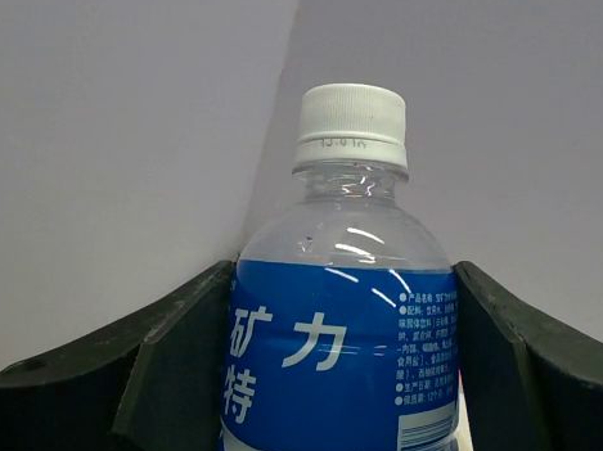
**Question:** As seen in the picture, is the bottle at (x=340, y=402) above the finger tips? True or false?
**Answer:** False.

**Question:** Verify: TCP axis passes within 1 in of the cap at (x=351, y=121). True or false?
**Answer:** False

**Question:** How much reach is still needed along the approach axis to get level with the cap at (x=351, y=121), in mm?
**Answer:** 19 mm or so.

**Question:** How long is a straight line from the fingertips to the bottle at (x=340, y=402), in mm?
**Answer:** Distance is 50 mm.

